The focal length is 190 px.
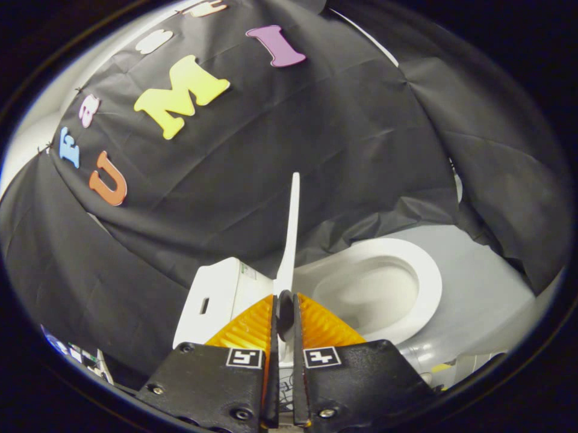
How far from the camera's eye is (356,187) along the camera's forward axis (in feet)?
3.289

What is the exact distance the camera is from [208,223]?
1.061 metres

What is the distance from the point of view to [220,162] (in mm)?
837

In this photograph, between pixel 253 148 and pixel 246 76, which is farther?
pixel 253 148

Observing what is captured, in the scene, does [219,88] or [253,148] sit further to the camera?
[253,148]

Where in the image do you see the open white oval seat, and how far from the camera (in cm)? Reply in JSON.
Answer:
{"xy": [426, 300], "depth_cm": 31.5}

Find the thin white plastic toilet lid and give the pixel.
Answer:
(291, 240)

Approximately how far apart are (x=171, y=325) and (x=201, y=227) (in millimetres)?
943

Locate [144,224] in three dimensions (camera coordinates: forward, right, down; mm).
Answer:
(968, -903, 50)

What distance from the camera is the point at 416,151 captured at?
714mm

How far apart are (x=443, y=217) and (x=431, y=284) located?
2.240 ft

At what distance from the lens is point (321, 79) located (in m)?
0.613

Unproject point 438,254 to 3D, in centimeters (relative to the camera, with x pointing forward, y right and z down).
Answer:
(68.3, 69.1, 19.6)

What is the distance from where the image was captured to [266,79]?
1.984ft

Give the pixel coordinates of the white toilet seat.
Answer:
(378, 282)

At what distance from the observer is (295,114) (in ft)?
2.408

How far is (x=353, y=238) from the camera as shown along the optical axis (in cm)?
118.2

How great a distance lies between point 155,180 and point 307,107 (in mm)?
860

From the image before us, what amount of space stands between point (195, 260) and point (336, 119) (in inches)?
52.66

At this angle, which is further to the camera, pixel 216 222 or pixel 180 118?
pixel 216 222
